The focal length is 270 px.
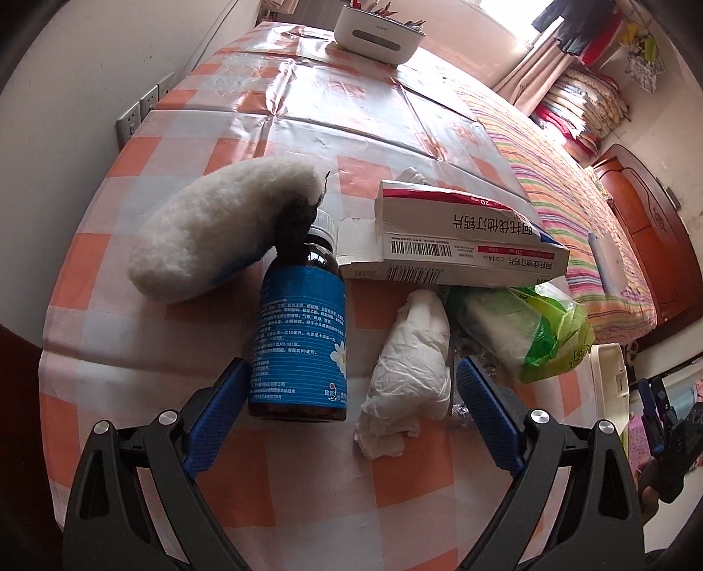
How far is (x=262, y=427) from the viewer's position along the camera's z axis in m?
0.119

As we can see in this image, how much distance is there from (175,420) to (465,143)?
1.596 feet

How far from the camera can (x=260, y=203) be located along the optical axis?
10.4cm

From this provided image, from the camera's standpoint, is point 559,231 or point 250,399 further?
point 559,231

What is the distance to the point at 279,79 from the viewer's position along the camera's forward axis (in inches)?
11.02

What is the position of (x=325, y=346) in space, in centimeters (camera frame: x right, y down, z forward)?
(-1.1, 2.3, 10.6)

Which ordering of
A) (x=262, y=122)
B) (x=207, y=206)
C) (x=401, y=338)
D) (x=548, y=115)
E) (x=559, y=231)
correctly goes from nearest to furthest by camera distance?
(x=207, y=206) < (x=401, y=338) < (x=262, y=122) < (x=559, y=231) < (x=548, y=115)

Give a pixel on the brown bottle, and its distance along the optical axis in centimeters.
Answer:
(301,327), 10.5 centimeters

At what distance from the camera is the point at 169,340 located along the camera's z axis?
0.389 feet

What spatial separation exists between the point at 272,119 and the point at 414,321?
0.790 ft

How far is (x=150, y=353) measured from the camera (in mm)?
111

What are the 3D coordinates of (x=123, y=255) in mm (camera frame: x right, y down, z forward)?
(-145, -21, 124)

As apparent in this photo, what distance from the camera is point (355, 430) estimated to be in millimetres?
133

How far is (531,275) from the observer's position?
0.143 m

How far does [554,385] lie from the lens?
0.692 ft

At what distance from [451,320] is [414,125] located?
301 mm

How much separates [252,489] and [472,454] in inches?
5.62

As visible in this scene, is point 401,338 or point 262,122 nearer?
point 401,338
